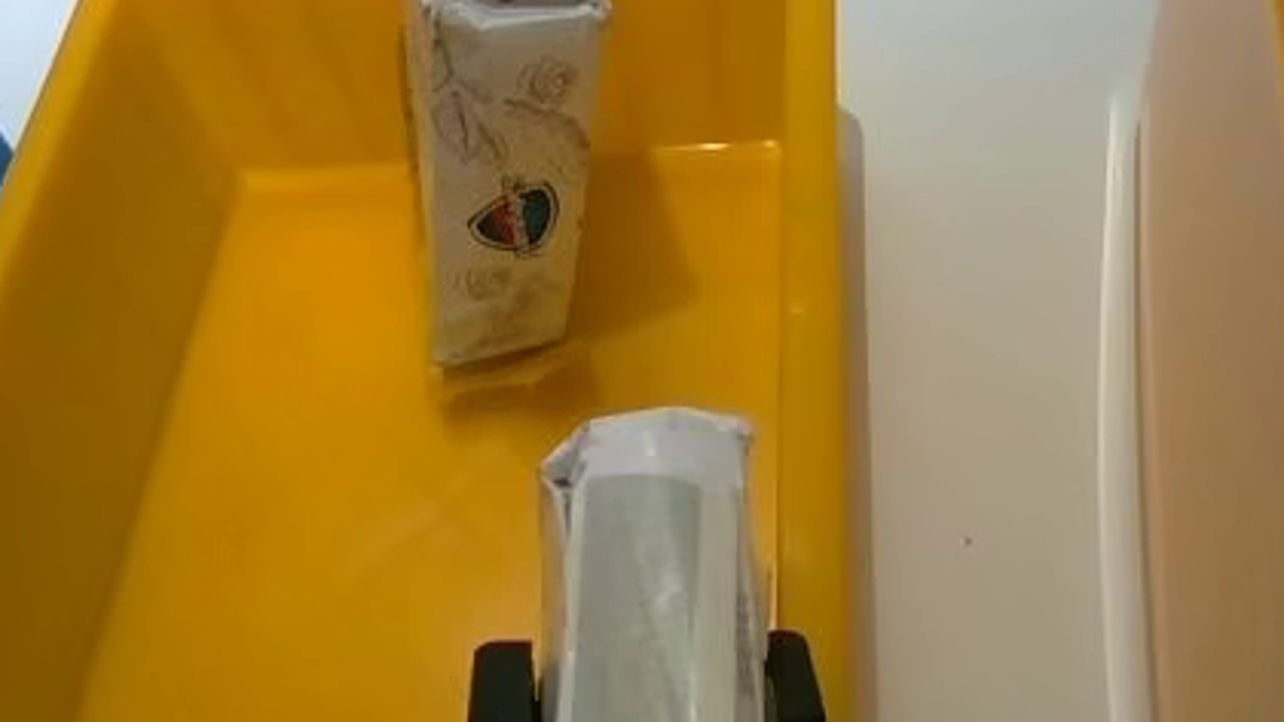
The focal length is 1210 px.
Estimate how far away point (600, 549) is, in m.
0.156
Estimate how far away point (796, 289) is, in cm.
21.9
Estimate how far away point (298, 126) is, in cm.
31.9
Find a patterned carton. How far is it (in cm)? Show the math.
Pixel: (512, 163)
Endpoints: (412, 80), (594, 62)
Size in pixels = √((594 - 412)² + (80 - 62)²) = 183 px
Actual size ≈ 3.4 cm
Depth = focal length × actual size / size in pixels = 1210 × 3.4 / 183 = 22.5 cm
